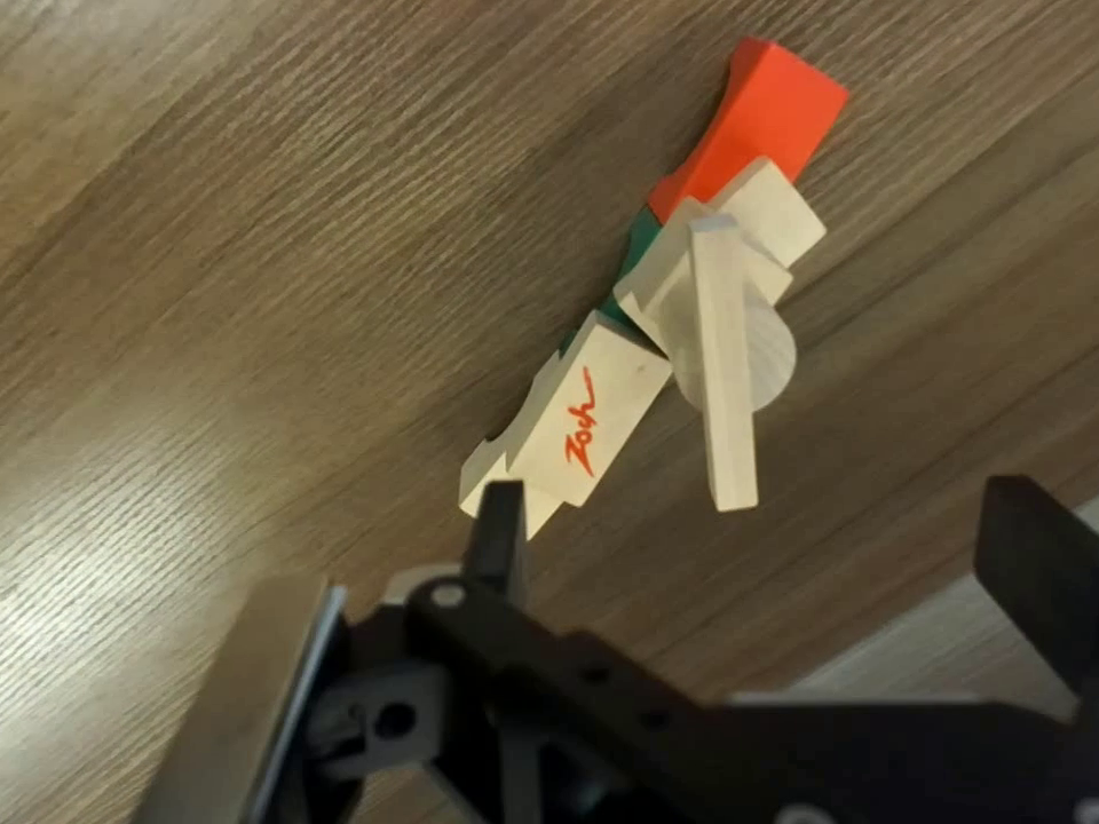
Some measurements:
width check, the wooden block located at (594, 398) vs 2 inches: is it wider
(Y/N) N
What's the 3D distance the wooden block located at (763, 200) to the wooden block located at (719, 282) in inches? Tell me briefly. My estimate is 2.9 inches.
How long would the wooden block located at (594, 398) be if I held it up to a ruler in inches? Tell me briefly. I'd say 2.4 inches.
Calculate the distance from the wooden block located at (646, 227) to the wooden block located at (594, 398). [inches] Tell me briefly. Best guess: 2.4 inches.
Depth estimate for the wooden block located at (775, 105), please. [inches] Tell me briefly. Around 9.8 inches.
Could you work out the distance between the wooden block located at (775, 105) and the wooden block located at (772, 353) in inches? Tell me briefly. Approximately 3.3 inches.
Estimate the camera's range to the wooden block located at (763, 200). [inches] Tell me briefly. Somewhere near 9.9 inches.
